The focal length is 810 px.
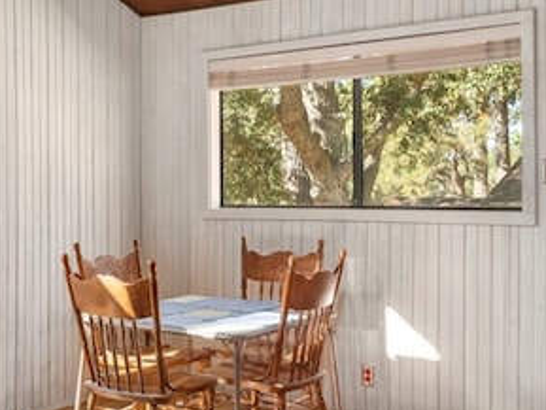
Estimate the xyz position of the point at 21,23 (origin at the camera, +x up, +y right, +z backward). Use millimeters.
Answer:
(1035, -1423, -4431)

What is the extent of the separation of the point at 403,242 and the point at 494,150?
25.8 inches

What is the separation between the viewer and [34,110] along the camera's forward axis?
453 cm

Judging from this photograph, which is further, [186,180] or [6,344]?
[186,180]

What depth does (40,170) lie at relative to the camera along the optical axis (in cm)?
457

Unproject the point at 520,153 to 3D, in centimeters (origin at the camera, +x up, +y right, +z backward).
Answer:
(26, 121, -428)

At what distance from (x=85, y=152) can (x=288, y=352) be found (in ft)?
6.10

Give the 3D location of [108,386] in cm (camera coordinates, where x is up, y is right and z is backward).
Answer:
(-76, -69, -335)

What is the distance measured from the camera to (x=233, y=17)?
4.97 meters

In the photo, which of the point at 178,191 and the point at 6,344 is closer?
the point at 6,344

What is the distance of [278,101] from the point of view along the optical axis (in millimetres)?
4997

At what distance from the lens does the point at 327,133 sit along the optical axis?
190 inches

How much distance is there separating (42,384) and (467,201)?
2.57m

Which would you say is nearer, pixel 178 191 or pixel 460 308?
pixel 460 308

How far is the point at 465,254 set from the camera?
14.1 ft

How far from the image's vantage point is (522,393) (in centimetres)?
418

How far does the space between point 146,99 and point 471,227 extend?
225cm

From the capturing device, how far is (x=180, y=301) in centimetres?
422

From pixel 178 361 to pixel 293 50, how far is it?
1992mm

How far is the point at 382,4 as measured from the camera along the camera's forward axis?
448 centimetres

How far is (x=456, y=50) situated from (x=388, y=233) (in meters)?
1.01
